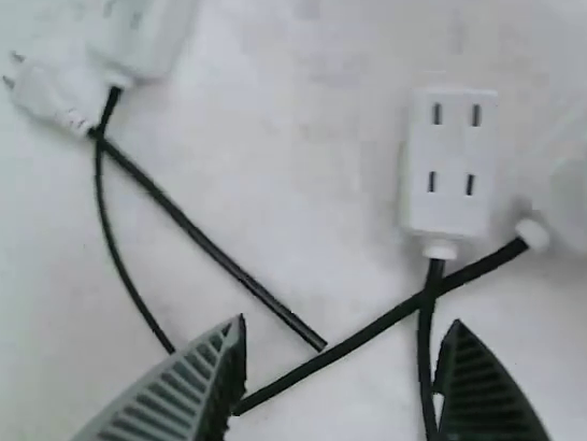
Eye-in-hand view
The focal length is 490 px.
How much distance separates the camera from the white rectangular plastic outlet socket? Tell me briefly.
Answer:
About 0.159 m from the camera.
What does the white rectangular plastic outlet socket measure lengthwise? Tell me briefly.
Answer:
About 0.048 m, I think.
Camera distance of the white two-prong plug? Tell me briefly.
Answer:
Around 0.189 m.
